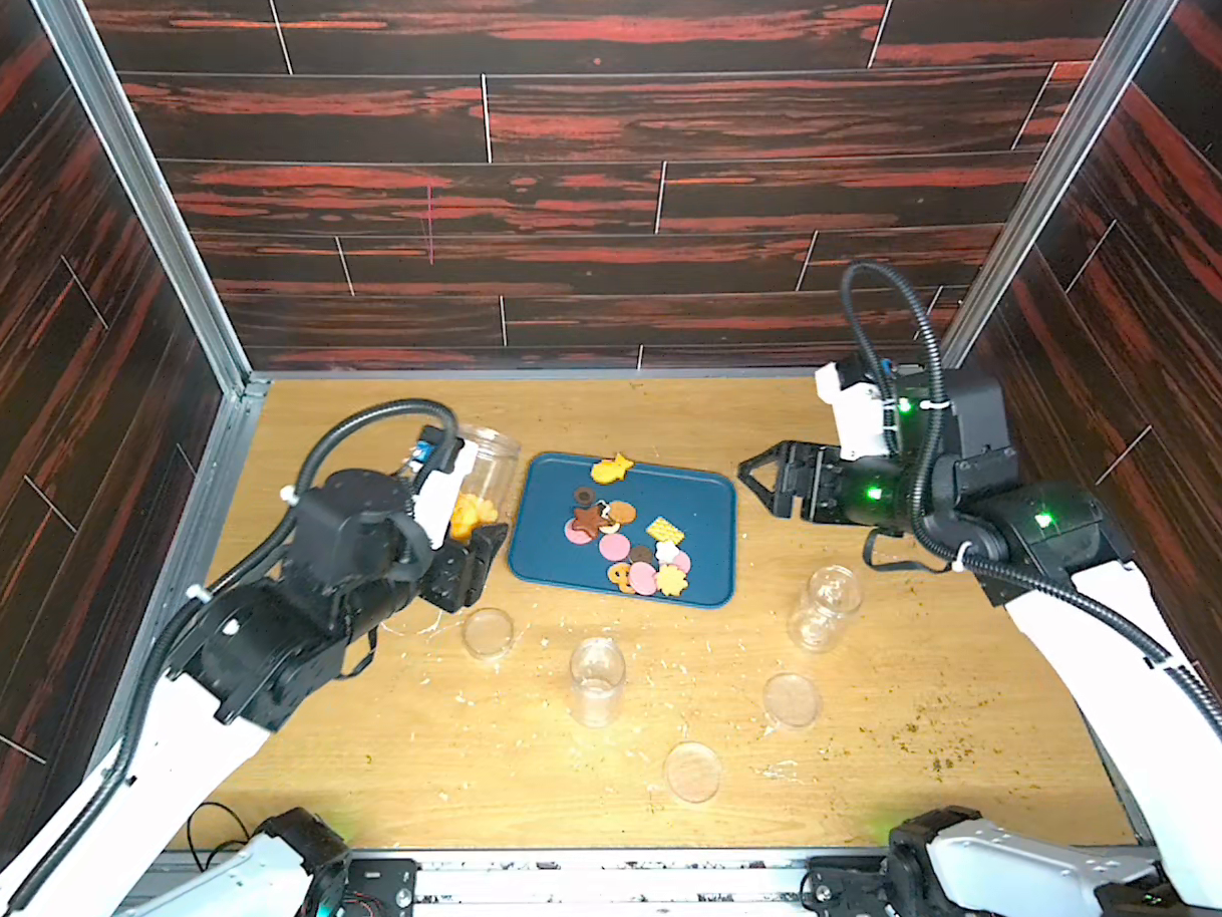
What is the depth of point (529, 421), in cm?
116.7
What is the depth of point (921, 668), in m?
0.913
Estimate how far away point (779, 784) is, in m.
0.828
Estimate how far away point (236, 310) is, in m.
1.161
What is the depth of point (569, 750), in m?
0.850
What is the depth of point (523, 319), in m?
1.162
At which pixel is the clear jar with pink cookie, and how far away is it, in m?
(833, 588), 0.860 m
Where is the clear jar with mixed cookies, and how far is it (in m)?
(598, 677), 0.905 m
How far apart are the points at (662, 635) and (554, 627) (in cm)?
13.9
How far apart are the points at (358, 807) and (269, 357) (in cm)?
73.8
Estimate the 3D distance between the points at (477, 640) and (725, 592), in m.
0.329
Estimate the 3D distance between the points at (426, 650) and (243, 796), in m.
0.253
